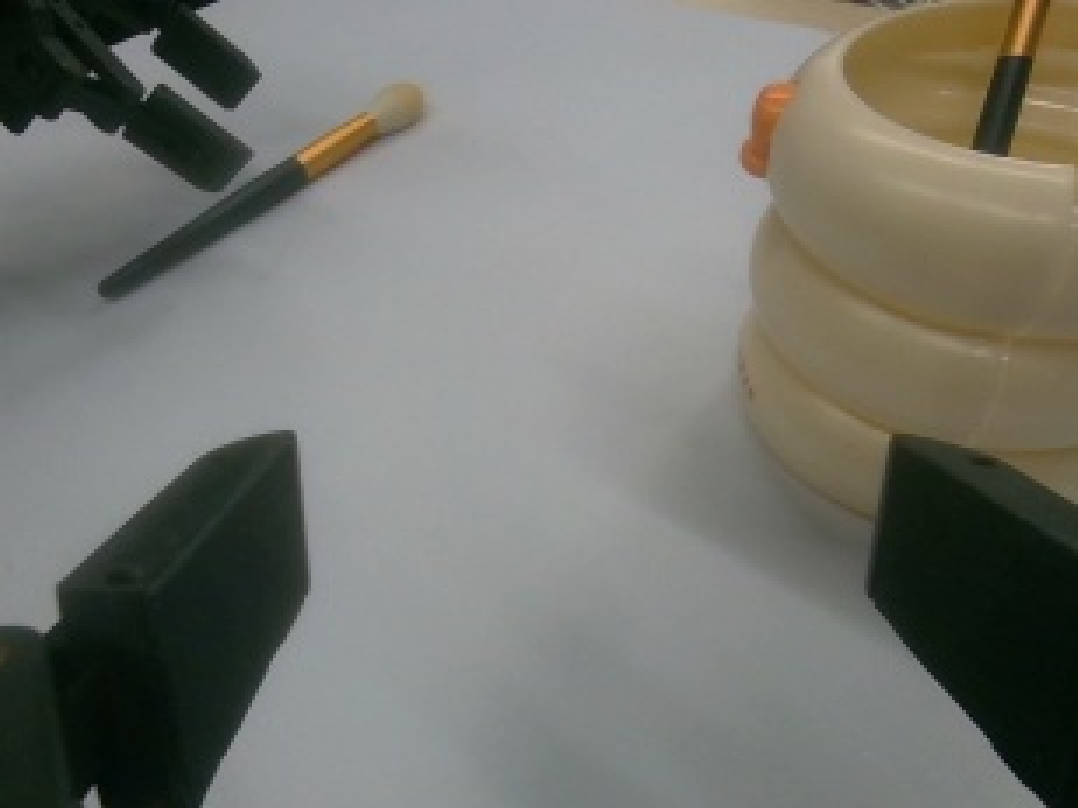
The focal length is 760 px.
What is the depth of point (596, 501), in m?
0.215
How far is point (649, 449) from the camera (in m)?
0.226
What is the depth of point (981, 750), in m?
0.162
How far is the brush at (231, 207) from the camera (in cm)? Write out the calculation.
Actual span ≈ 17.5 cm
Edge pixels: (100, 287), (421, 93)
Apparent span = √((421 − 100)² + (287 − 93)²) = 375 px
Depth = focal length × actual span / apparent span = 760 × 17.5 / 375 = 35.5 cm
